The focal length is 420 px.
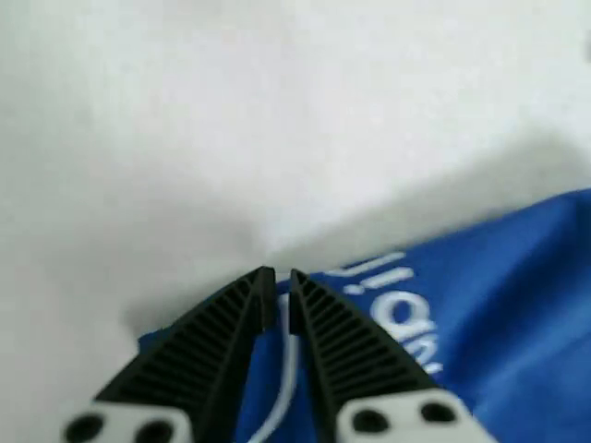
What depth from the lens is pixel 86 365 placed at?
0.149 meters

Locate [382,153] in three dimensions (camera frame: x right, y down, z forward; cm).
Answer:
(2.8, -2.1, 13.2)

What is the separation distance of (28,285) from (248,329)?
8.3 centimetres

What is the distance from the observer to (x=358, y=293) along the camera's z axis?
136mm

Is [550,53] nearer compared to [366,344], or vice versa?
[366,344]

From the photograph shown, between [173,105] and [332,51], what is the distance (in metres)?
0.050

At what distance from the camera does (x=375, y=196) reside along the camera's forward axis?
0.136 m

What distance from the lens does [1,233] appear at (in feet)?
0.439

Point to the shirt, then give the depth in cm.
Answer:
(499, 305), 13.8 cm

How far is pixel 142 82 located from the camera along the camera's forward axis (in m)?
0.124

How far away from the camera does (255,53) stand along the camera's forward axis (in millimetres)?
124

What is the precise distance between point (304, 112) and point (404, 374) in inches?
3.07

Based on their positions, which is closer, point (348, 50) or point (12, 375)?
point (348, 50)

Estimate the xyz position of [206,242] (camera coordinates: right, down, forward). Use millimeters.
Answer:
(-29, 7, 136)

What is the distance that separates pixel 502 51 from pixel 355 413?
0.365 feet

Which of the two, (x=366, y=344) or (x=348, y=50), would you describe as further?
(x=348, y=50)

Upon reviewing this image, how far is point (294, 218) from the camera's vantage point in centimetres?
13.6

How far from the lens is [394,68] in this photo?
0.123m
